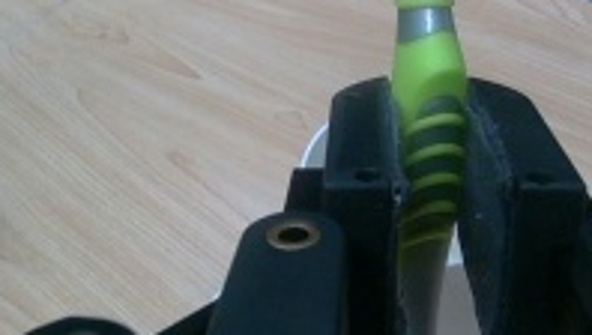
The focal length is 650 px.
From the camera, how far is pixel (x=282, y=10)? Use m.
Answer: Approximately 0.45 m.
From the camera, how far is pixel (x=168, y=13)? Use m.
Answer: Approximately 0.47 m.
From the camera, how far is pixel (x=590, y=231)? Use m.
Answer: Approximately 0.07 m.
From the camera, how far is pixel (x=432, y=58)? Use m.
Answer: Approximately 0.09 m.
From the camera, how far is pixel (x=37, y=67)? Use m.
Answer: Approximately 0.45 m.
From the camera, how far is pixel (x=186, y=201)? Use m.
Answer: Approximately 0.35 m.
